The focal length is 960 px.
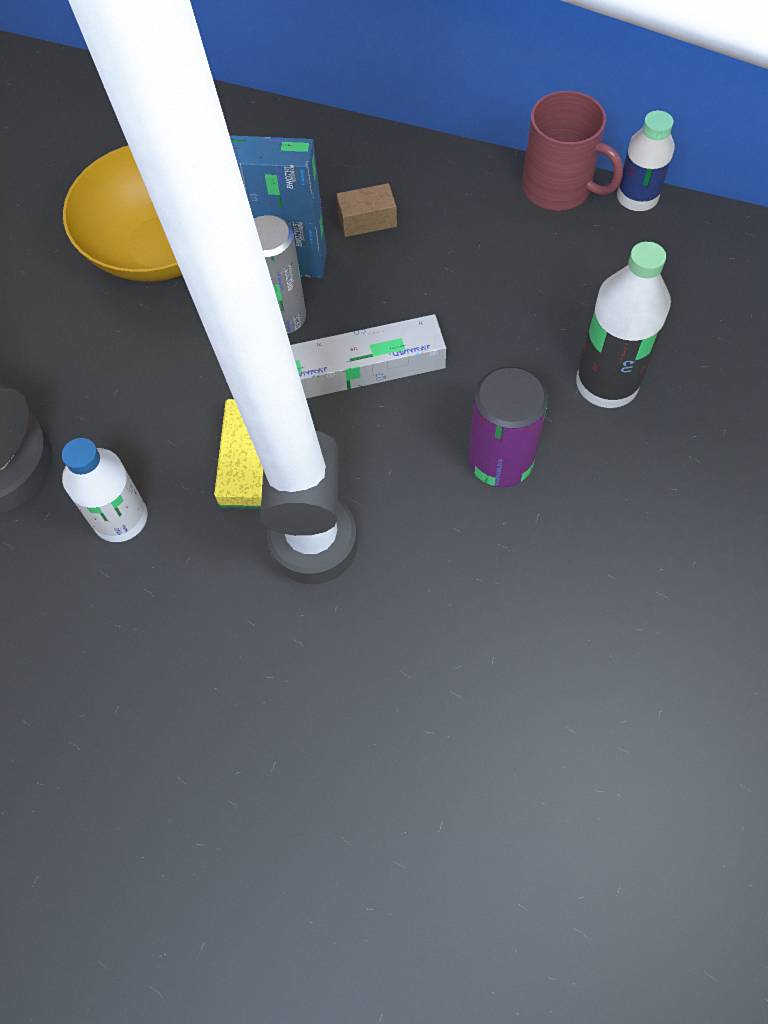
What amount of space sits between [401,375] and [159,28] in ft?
2.04

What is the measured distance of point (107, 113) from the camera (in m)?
1.21

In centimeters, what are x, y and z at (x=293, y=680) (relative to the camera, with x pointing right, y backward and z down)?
(-8.3, -87.8, 15.5)

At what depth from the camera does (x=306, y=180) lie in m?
0.95

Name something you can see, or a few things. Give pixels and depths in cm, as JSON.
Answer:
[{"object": "bottle", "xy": [103, 491], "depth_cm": 86.2}]

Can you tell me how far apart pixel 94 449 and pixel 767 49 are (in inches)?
24.66

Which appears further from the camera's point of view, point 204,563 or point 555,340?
point 555,340

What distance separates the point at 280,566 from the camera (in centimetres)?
90.6

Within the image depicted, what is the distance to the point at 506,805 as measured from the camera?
82.4 cm

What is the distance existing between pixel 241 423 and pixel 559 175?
17.93 inches

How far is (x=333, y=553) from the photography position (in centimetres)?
89.5

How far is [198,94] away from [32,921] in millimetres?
671

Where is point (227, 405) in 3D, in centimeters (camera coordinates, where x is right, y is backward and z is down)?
(-16.0, -97.8, -10.9)

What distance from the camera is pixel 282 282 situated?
969 millimetres

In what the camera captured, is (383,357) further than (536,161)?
No

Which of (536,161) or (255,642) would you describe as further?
(536,161)

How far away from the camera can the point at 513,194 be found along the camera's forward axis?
1129 millimetres

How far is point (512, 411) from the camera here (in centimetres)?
85.5
